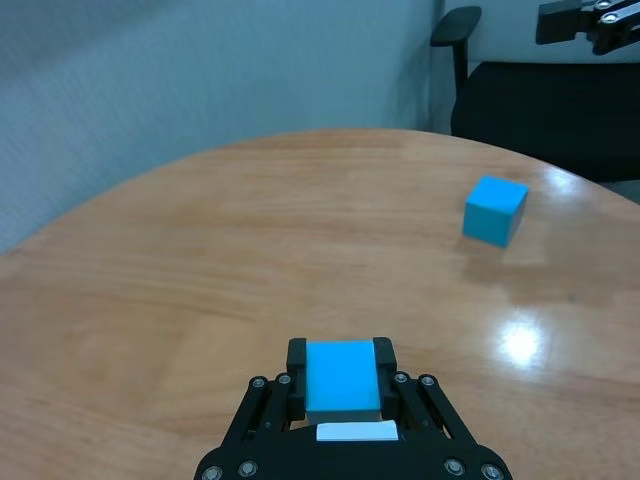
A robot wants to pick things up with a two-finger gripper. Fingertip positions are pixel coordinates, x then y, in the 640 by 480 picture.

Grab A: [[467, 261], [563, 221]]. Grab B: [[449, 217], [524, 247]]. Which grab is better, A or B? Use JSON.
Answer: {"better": "B", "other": "slips"}

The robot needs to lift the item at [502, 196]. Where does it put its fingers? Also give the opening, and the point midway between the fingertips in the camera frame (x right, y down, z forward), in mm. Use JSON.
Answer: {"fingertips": [[455, 209], [534, 232]], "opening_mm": 53, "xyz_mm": [121, -16, 266]}

